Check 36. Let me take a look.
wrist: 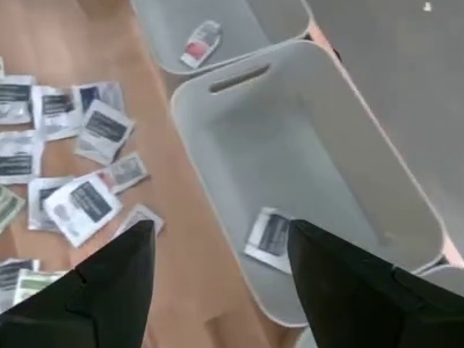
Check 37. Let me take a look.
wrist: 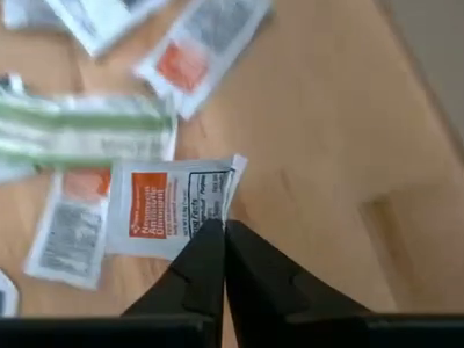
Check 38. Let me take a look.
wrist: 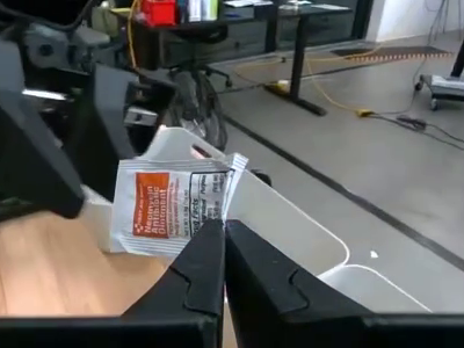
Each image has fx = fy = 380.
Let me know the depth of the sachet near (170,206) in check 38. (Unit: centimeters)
14.4 cm.
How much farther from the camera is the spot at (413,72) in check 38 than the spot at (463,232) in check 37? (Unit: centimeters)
405.3 cm.
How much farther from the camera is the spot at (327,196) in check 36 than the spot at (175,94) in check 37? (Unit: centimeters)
19.4 cm.
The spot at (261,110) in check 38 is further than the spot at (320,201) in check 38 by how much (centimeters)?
107.2 cm.
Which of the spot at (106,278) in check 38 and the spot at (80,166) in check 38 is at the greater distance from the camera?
The spot at (106,278) in check 38.
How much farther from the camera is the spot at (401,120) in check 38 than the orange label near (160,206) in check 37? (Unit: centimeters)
291.4 cm.
